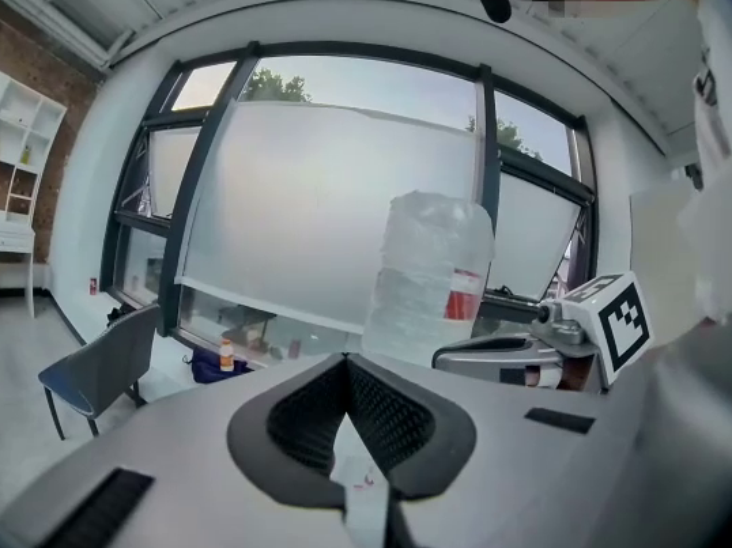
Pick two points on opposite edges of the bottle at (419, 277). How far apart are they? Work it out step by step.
True size ≈ 22.7 cm
Edge pixels: (380, 269), (483, 291)
Size in pixels = √((483 - 380)² + (291 - 269)²) = 105 px
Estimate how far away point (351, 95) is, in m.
1.095
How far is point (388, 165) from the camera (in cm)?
104.2
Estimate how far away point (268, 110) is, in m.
1.129
